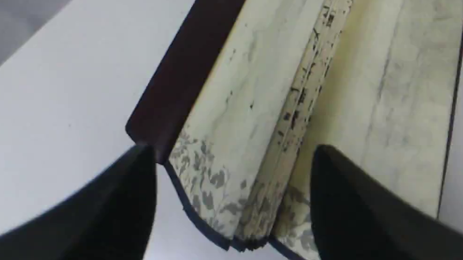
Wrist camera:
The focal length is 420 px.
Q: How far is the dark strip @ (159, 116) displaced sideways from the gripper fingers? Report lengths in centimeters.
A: My estimate is 3.5 cm to the left.
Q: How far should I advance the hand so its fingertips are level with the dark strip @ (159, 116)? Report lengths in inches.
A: Roughly 3.0 in.
